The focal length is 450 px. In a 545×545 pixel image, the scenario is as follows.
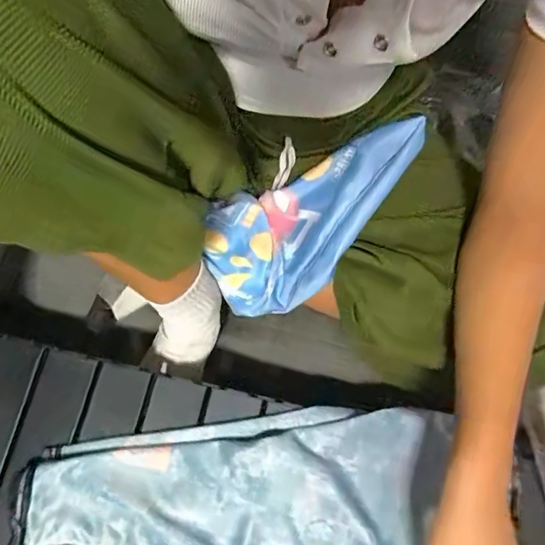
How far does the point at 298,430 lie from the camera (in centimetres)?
43.7

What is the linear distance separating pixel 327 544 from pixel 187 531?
0.13 m

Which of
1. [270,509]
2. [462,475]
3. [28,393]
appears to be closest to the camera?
[462,475]

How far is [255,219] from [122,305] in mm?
175

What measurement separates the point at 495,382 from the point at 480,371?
0.042 feet

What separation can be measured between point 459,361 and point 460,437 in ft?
0.19

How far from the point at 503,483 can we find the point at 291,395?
0.26 metres

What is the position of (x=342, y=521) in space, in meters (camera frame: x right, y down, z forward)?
(0.064, 0.229, 0.414)

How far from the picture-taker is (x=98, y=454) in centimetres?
43.1

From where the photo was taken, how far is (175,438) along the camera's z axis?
17.26 inches

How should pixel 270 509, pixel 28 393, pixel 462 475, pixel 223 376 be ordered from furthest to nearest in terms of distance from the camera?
1. pixel 223 376
2. pixel 28 393
3. pixel 270 509
4. pixel 462 475

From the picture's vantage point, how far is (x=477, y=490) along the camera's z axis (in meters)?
0.32

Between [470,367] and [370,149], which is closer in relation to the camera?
[470,367]

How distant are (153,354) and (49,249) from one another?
265 millimetres

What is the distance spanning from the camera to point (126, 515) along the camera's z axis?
1.370 feet

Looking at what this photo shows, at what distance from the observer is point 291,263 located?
0.49 meters

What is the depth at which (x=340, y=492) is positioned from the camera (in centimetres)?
41.8

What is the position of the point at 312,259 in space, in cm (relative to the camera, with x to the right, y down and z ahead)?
(4.1, -1.3, 47.1)

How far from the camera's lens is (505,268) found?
34.5 cm

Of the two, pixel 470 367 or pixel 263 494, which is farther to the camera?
pixel 263 494

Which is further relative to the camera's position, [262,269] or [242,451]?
[262,269]

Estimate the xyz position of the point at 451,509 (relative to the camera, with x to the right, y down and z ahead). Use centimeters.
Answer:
(12.9, 17.1, 32.6)

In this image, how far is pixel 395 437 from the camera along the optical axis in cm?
44.1
